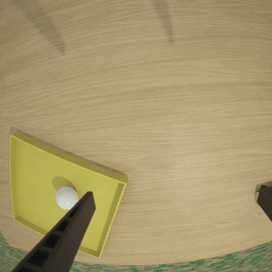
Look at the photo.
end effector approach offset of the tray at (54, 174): 14 centimeters
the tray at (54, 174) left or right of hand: left
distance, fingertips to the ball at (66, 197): 20 centimeters
